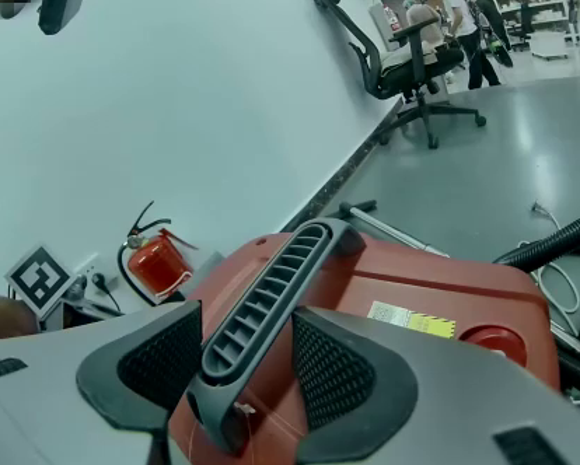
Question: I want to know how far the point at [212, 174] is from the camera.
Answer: 64 cm

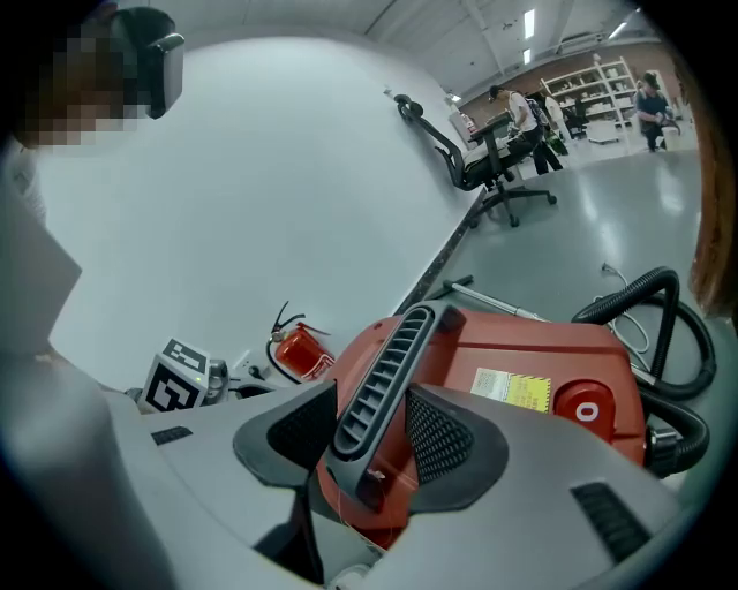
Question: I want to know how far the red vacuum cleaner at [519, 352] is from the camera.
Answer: 9 cm

